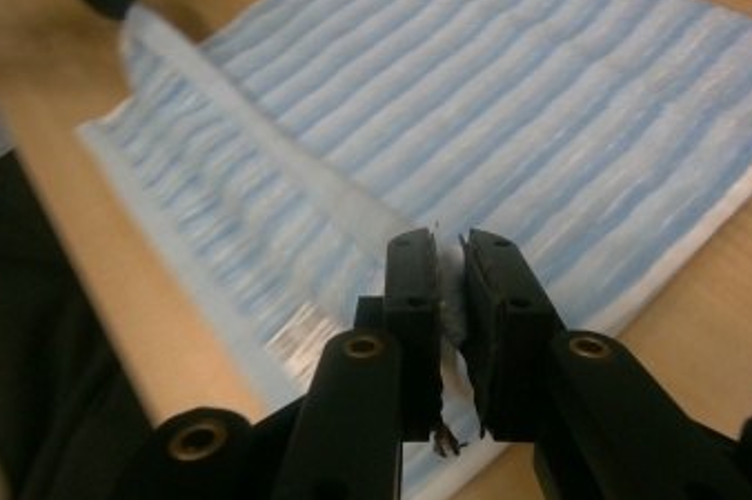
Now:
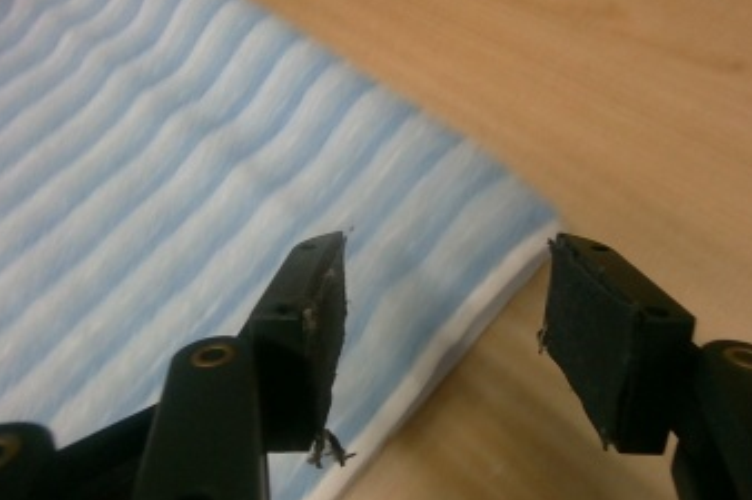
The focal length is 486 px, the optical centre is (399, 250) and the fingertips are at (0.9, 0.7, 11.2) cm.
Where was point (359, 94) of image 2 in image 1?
out of view
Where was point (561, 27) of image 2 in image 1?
out of view
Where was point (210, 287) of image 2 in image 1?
[555, 120]
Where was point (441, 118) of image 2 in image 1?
[740, 8]
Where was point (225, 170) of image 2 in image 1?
[549, 49]
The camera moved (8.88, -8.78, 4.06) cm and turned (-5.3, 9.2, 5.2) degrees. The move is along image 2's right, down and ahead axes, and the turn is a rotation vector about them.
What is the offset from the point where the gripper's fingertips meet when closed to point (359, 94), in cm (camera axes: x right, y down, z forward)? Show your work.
Match in image 1: out of view, so can't triangulate
Depth ~ 18.8 cm
Right of the camera = (x - centre x) * depth / focal length = (359 - 399) * 18.8 / 486 = -1.5 cm
Down from the camera = (y - centre y) * depth / focal length = (94 - 250) * 18.8 / 486 = -6.0 cm
Offset = (right, down, depth) - fingertips = (-1.5, -6.0, 18.8) - (0.9, 0.7, 11.2) = (-2.4, -6.7, 7.6) cm
Between the fingers? no
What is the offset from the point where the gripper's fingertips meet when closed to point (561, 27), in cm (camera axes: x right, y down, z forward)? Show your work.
Match in image 1: out of view, so can't triangulate
Depth ~ 19.0 cm
Right of the camera = (x - centre x) * depth / focal length = (561 - 399) * 19.0 / 486 = 6.3 cm
Down from the camera = (y - centre y) * depth / focal length = (27 - 250) * 19.0 / 486 = -8.7 cm
Offset = (right, down, depth) - fingertips = (6.3, -8.7, 19.0) - (0.9, 0.7, 11.2) = (5.4, -9.4, 7.8) cm
Between the fingers? no
